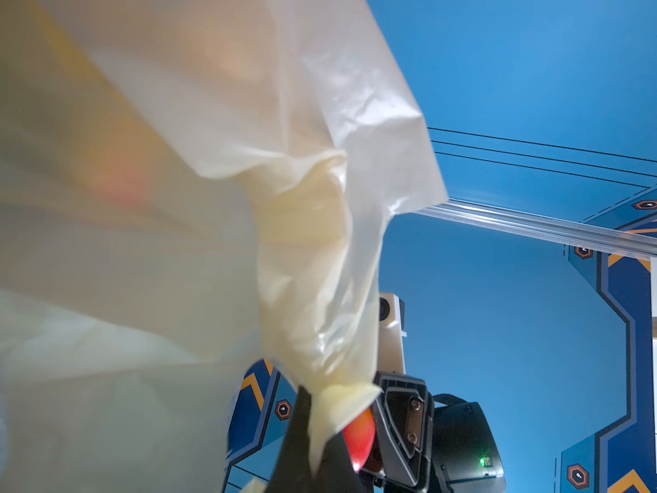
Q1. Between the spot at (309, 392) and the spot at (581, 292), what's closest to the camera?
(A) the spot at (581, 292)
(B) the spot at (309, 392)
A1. B

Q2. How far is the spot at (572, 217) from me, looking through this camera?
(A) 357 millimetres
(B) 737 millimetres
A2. B

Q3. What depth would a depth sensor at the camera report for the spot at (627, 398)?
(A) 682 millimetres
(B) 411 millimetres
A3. A

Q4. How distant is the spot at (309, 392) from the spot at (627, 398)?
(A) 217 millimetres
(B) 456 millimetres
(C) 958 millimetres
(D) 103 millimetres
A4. C

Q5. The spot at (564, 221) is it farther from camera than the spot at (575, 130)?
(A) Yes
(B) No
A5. A

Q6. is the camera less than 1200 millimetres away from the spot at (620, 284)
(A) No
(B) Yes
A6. B

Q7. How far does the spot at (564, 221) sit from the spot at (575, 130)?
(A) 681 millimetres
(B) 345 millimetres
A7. B

